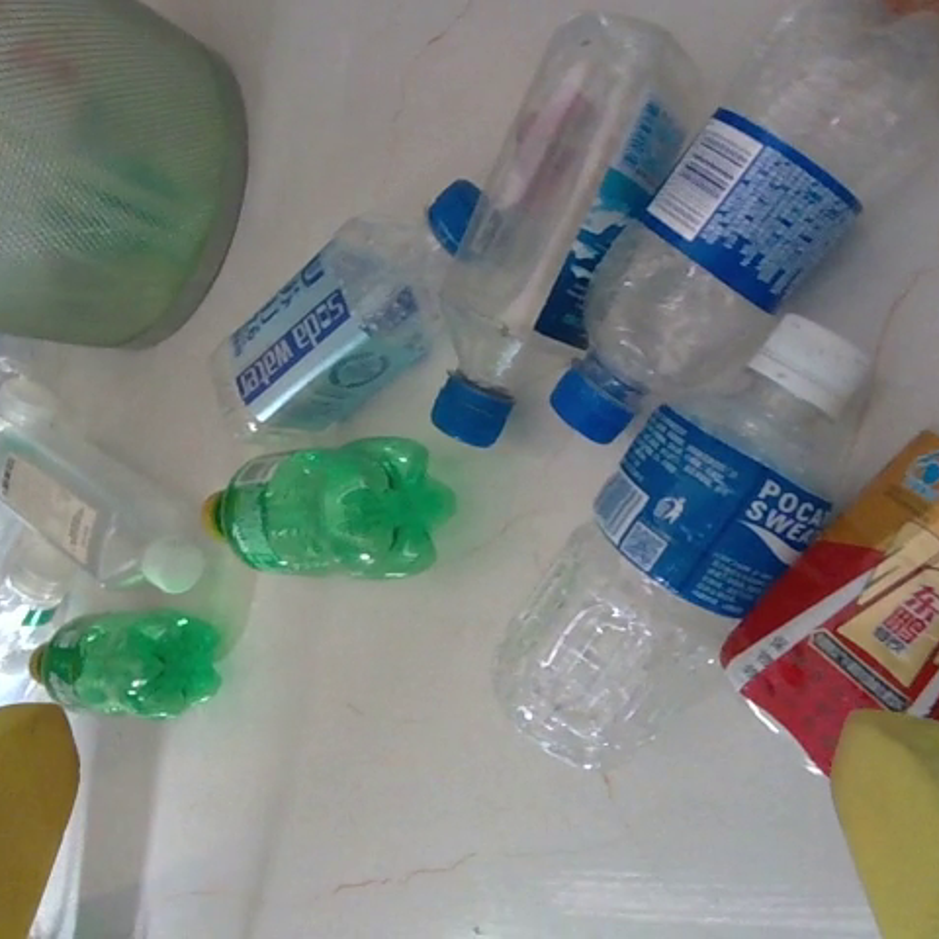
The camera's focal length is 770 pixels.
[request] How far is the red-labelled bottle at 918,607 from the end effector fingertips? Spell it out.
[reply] sixteen centimetres
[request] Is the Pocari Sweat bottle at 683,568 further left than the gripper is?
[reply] no
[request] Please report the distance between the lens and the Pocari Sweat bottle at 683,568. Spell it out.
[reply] twenty-three centimetres
